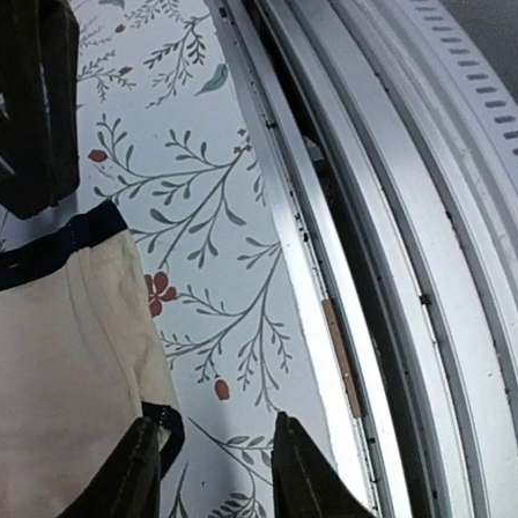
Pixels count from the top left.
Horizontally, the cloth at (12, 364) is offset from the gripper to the left.
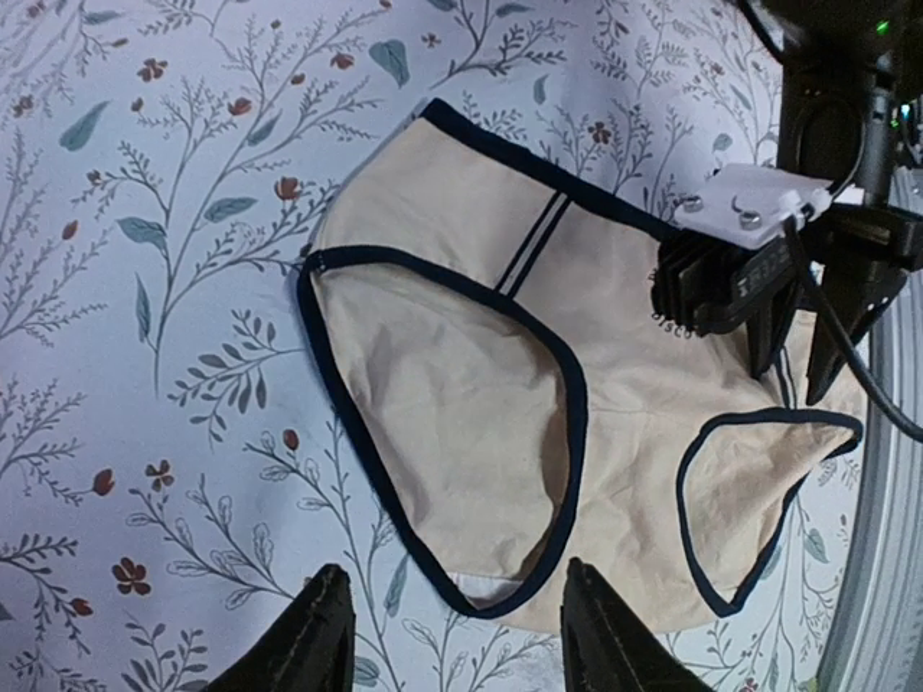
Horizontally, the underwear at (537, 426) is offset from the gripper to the right.
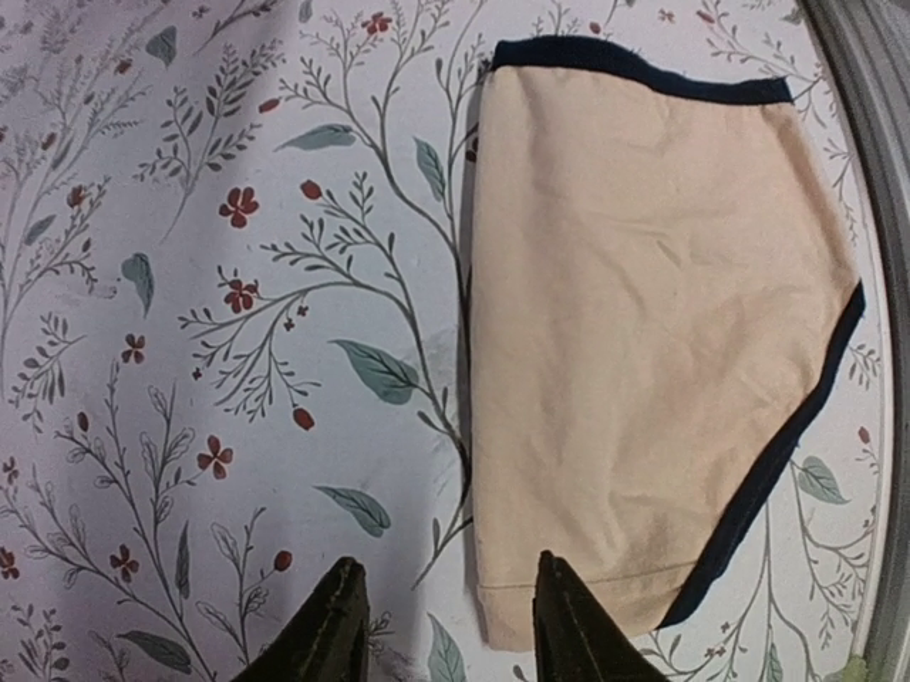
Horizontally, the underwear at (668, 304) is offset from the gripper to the right.
